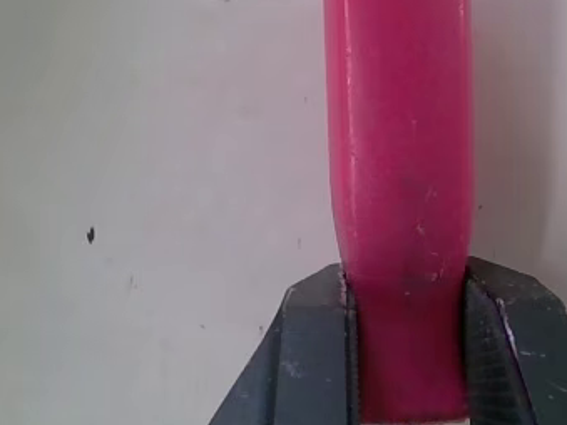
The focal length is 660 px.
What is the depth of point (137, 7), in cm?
11.7
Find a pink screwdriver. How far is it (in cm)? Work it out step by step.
Position in the image: (388, 81)
Endpoints: (337, 231), (469, 227)
Apparent size = sqrt((469 - 337)**2 + (231 - 227)**2) = 132 px
Real size ~ 1.8 cm
Distance = focal length * real size / apparent size = 660 * 1.8 / 132 = 9.0 cm
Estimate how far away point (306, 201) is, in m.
0.11
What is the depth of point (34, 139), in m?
0.12
